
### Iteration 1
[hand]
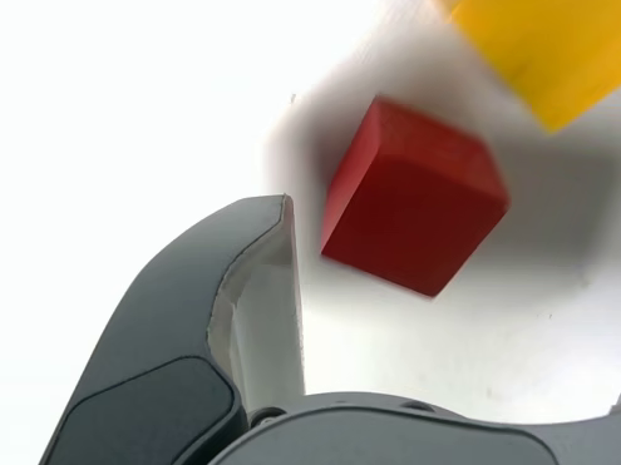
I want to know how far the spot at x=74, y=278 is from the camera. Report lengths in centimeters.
Its depth is about 22.0 centimeters.


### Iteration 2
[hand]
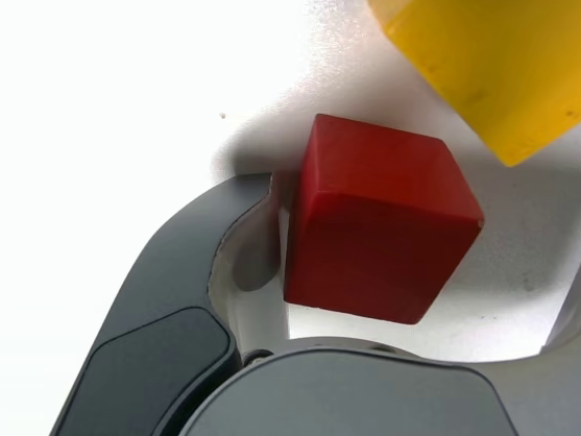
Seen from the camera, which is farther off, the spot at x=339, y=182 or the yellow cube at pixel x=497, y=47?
The spot at x=339, y=182 is further away.

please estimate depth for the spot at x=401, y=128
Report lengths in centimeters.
12.2 centimeters.

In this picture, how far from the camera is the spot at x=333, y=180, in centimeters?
Looks like 9.5 centimeters.


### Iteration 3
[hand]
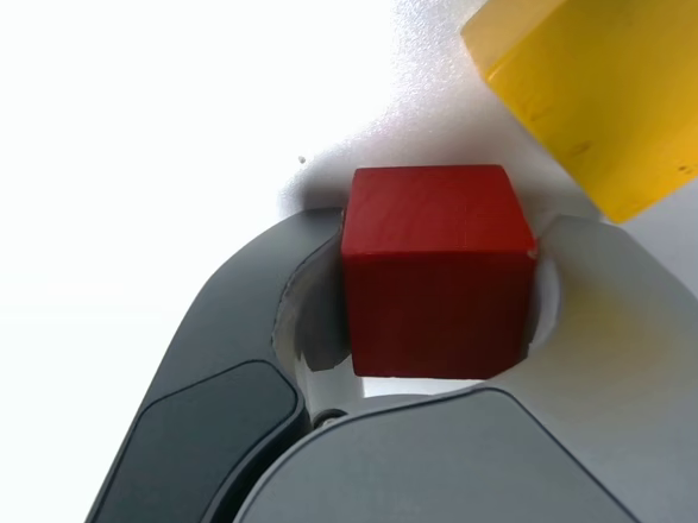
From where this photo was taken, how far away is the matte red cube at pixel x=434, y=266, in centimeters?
About 9.6 centimeters from the camera.

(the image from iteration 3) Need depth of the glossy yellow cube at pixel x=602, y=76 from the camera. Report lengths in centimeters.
The glossy yellow cube at pixel x=602, y=76 sits about 7.1 centimeters away.

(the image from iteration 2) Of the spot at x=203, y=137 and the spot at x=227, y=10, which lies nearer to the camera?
the spot at x=227, y=10


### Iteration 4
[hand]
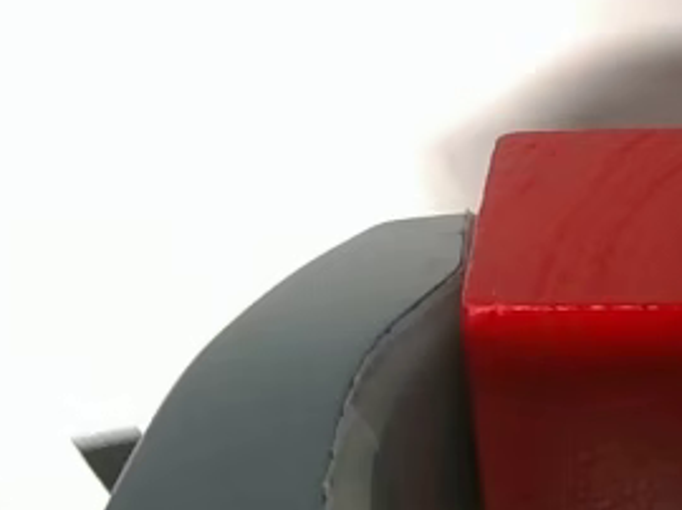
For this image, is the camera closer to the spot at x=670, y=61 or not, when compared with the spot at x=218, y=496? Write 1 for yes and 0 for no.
0

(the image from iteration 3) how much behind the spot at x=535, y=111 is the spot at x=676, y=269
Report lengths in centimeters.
Approximately 6.2 centimeters.

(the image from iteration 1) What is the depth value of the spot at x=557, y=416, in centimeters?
The camera is 24.2 centimeters from the spot at x=557, y=416.

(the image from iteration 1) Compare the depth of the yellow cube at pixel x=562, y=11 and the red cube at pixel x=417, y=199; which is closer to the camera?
The yellow cube is in front.

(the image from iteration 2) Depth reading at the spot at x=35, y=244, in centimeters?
Around 16.1 centimeters.

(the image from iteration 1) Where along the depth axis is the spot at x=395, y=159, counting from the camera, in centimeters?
12.8 centimeters or so.

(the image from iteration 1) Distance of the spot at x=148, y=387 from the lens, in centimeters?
That's 7.1 centimeters.

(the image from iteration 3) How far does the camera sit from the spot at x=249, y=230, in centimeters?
I'd estimate 14.3 centimeters.

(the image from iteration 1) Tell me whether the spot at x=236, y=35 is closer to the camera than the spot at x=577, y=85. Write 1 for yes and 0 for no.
0

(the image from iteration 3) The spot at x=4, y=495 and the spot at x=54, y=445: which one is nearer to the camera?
The spot at x=54, y=445 is closest.

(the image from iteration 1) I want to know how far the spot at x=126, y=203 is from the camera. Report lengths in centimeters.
The camera is 19.3 centimeters from the spot at x=126, y=203.

